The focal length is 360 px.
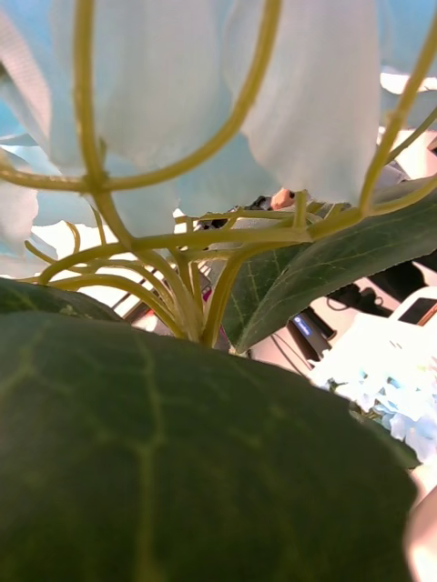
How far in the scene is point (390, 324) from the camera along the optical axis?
1.760 feet

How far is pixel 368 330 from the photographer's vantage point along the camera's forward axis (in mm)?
631

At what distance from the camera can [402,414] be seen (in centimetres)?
46.4

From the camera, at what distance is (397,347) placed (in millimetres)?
563

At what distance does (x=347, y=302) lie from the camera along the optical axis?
1003 mm

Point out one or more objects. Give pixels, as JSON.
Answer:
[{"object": "pale petals", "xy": [299, 91]}, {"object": "big leaf", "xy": [183, 455]}]

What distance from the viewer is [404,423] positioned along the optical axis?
1.482 feet
